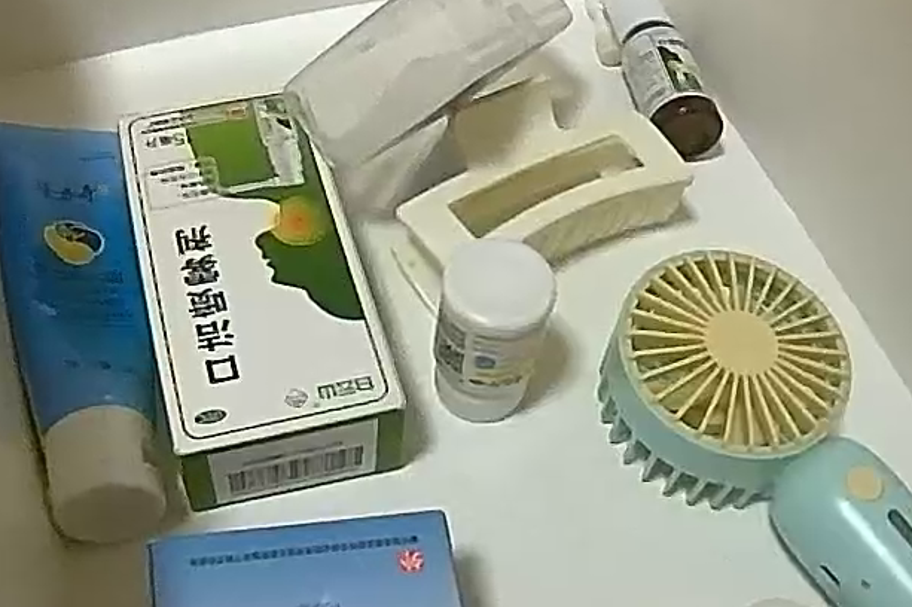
### Would the NumPy slice img[:, :img.shape[1] // 2] include the mint hand fan? Return JSON.
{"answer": "no"}

### If the blue tube stays put and the dark dropper bottle seen at (x=662, y=64) is nudged sideways toward it, is the dark dropper bottle seen at (x=662, y=64) nudged right or left? Return JSON.
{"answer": "left"}

### If pixel rows were numbered from the bottom of the photo upward, which of the dark dropper bottle seen at (x=662, y=64) or the blue tube would sit on a higher-numbered row? Return JSON.
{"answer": "the dark dropper bottle"}

### In image terms, which way, left or right, should the gripper shift to go from the mint hand fan over to the blue tube? Return JSON.
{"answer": "left"}

